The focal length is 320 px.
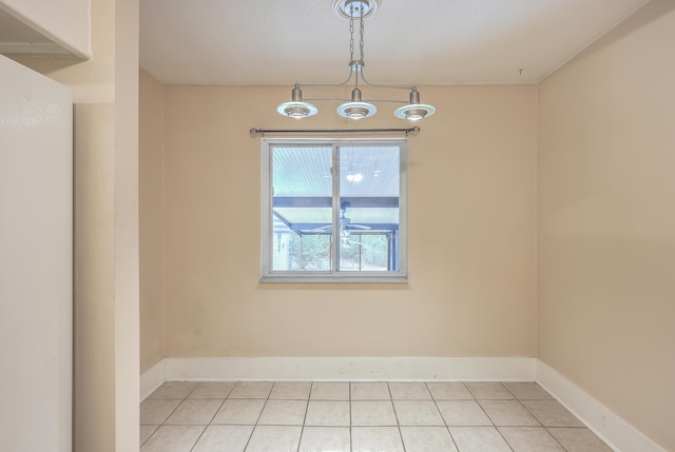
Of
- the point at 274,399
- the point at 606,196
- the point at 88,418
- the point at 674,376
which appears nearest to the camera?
the point at 88,418

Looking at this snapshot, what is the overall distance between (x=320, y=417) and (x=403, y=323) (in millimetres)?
987

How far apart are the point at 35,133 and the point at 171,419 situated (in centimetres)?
204

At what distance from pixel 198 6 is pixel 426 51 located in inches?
57.2

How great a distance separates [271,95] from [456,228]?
194 centimetres

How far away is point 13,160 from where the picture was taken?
2.78 feet

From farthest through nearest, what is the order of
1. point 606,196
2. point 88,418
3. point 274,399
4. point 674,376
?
point 274,399
point 606,196
point 674,376
point 88,418

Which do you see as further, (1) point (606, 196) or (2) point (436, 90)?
(2) point (436, 90)

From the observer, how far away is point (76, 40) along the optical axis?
104 cm

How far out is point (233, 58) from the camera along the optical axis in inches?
89.7

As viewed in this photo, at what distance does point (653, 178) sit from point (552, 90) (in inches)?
45.4

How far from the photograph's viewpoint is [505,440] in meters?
1.95

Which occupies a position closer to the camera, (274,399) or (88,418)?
(88,418)

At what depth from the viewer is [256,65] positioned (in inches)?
93.7

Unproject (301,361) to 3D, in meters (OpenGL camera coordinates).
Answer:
(-0.31, -1.16, -2.68)

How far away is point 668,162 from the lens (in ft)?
5.19

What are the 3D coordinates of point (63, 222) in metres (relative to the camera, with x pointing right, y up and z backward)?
(-0.88, 0.01, -1.01)

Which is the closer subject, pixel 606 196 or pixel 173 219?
pixel 606 196

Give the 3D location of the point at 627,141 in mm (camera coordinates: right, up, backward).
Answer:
(1654, 482, -1802)

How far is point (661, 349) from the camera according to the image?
5.32ft

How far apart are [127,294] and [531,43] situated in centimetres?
269

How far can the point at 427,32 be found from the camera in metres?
1.97

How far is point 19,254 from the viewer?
0.86 metres
